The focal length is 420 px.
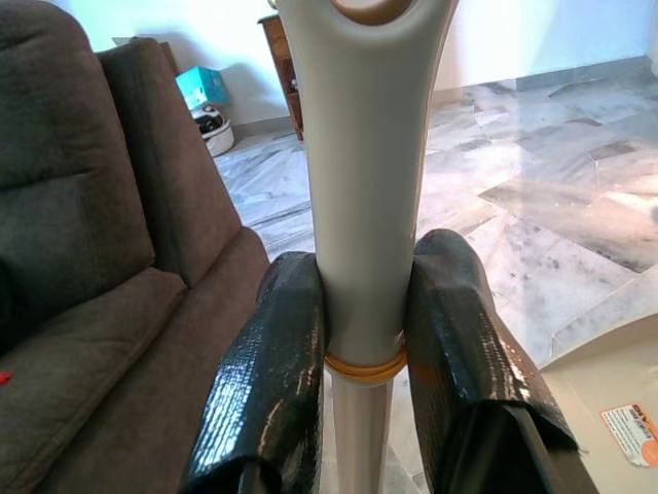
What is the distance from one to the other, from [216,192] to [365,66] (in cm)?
72.5

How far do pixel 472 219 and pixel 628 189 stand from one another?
0.460 metres

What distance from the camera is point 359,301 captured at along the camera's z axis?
3.35 inches

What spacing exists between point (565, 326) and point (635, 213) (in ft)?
1.590

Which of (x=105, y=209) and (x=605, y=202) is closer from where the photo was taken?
(x=105, y=209)

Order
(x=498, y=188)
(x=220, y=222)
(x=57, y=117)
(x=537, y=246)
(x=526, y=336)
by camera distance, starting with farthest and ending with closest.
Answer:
(x=498, y=188) → (x=537, y=246) → (x=526, y=336) → (x=220, y=222) → (x=57, y=117)

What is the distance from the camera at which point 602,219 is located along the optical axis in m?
1.183

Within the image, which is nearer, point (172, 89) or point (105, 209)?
point (105, 209)

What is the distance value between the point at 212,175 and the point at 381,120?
2.359 ft

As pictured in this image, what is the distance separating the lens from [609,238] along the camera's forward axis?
1.116 m

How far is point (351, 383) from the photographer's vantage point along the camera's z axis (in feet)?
0.334

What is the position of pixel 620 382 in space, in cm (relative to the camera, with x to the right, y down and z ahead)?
(32.7, 15.6, 47.1)

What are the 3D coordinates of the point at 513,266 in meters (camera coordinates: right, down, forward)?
(0.492, 0.057, 1.130)

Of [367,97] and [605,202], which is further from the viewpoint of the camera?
[605,202]

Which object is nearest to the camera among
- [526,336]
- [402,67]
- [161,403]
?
[402,67]

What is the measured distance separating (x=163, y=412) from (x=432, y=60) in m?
0.643

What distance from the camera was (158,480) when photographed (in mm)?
587

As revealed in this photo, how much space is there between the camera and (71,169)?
533 mm

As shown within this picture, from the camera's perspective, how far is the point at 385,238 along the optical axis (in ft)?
0.255

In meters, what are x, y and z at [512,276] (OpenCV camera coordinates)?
(0.477, 0.083, 1.100)

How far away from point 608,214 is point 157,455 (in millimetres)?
1260

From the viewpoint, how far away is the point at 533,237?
3.943ft

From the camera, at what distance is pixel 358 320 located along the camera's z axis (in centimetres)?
8.9
